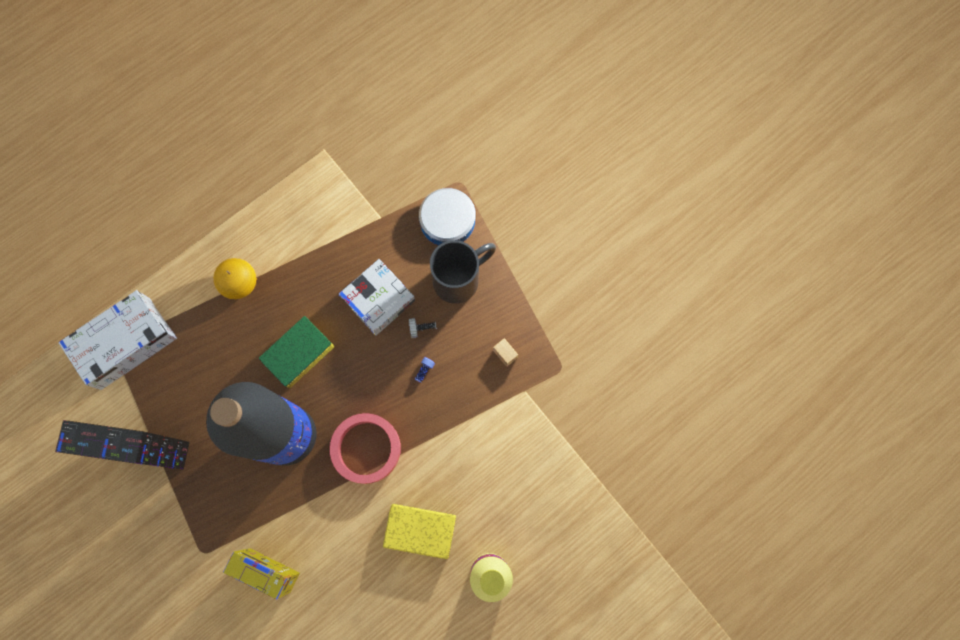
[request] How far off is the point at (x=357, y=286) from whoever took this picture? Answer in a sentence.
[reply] Along the camera's viewing axis, the point at (x=357, y=286) is 1.220 m out.
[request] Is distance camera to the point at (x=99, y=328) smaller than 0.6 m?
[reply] no
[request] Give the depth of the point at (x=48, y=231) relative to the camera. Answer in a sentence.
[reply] The camera is separated from the point at (x=48, y=231) by 1.907 m.
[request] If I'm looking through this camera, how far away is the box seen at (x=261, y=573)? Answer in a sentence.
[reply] The distance between the lens and the box seen at (x=261, y=573) is 1.075 m.
